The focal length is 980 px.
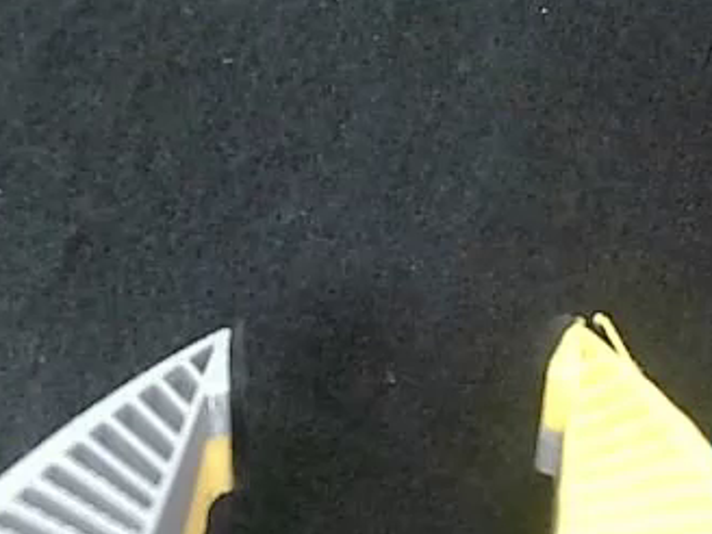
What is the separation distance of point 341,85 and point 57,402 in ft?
0.20

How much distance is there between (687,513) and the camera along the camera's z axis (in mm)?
99

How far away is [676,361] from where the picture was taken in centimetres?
15.7

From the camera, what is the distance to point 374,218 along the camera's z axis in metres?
0.15

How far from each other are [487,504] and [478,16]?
0.242 feet

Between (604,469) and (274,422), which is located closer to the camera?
(604,469)

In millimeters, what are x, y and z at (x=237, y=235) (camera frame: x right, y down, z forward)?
(-17, -5, 144)

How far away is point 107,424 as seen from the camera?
0.353ft

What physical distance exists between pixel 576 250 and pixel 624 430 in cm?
4.7

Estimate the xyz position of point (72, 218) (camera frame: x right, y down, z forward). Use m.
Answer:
(-0.040, -0.007, 0.139)

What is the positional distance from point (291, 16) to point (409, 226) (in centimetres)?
3.6

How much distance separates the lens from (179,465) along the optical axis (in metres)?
0.10

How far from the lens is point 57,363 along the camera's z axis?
0.453 feet

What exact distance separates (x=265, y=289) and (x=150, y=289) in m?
0.02

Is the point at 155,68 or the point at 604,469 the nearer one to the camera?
the point at 604,469

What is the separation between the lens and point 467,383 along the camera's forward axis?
0.493 ft

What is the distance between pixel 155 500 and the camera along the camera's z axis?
98 millimetres

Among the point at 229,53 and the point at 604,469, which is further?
the point at 229,53

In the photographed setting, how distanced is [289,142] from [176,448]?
5.6 centimetres

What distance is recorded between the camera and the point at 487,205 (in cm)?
15.1

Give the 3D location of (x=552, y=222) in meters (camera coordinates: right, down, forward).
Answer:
(0.030, -0.007, 0.153)
